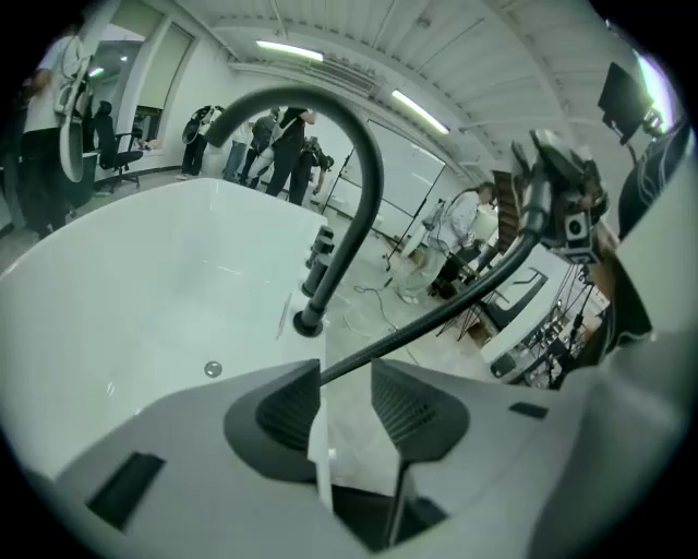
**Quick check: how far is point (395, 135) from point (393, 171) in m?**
Approximately 0.47 m

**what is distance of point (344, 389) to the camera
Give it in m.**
Approximately 0.75 m

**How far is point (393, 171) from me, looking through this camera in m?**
Approximately 1.85 m

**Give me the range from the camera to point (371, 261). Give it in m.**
Approximately 2.25 m

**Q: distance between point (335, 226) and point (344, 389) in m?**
Approximately 2.50 m

